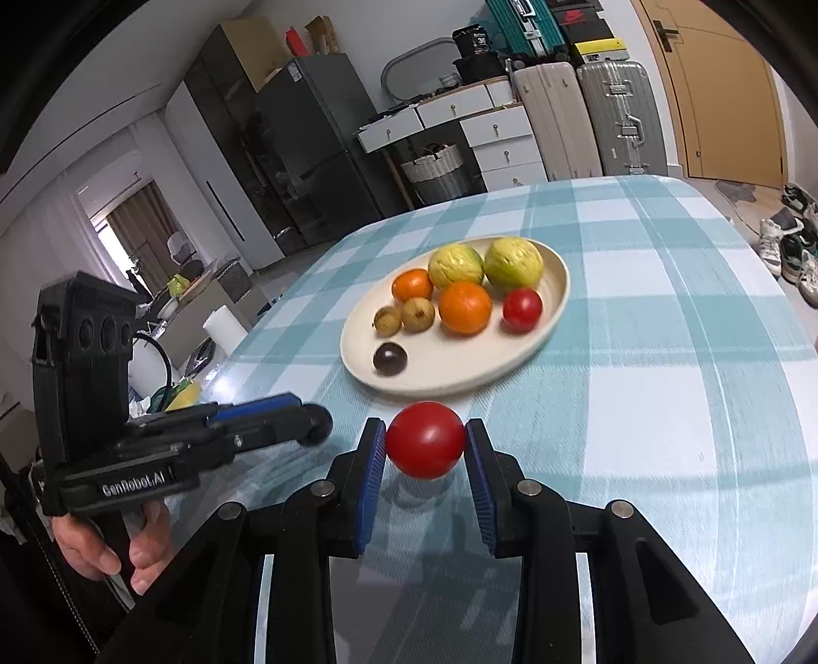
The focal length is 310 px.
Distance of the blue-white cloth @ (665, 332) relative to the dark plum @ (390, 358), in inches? 8.0 inches
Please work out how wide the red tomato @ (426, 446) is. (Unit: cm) 3.1 centimeters
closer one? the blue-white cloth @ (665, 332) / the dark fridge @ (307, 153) The blue-white cloth
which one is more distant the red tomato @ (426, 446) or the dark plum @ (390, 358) The dark plum
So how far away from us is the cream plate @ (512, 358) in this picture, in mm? 177 millimeters
